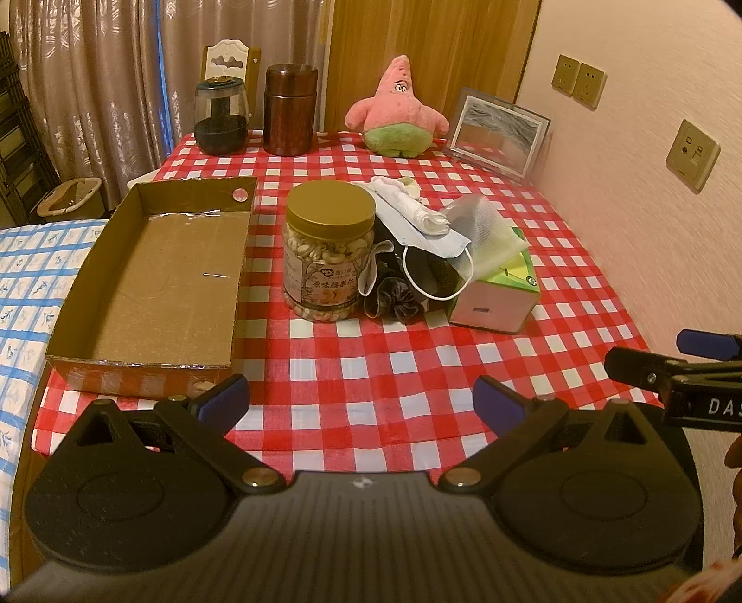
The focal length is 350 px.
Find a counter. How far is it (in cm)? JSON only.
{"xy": [371, 367], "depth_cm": 36.2}
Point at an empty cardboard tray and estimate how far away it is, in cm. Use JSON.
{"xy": [158, 279], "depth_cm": 40.4}
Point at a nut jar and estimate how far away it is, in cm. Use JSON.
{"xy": [327, 251], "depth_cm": 33.4}
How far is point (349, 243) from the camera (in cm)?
33.6
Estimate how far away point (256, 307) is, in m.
0.402
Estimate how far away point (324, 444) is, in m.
0.296
